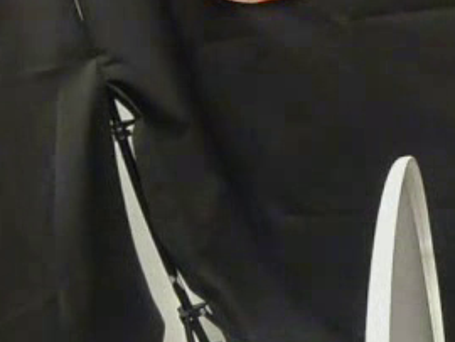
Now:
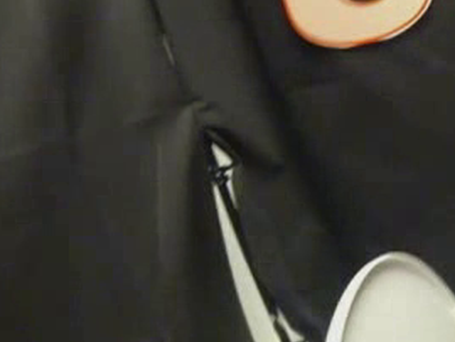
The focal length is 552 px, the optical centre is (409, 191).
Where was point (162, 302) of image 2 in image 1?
[56, 260]
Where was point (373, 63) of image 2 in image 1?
[278, 19]
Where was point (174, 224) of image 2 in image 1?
[72, 179]
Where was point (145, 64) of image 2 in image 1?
[53, 18]
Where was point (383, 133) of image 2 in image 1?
[283, 93]
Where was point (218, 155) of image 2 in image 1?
[120, 110]
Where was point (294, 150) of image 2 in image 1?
[198, 107]
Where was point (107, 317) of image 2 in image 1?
[0, 273]
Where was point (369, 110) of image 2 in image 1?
[271, 68]
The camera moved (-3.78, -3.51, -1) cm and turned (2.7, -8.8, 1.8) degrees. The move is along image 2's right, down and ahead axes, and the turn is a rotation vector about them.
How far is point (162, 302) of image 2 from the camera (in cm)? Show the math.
In image 1: (56, 260)
Lens distortion: too large to triangulate
Depth: about 98.0 cm
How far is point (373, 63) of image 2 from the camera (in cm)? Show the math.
In image 1: (278, 19)
Lens distortion: too large to triangulate
Depth: about 107.5 cm
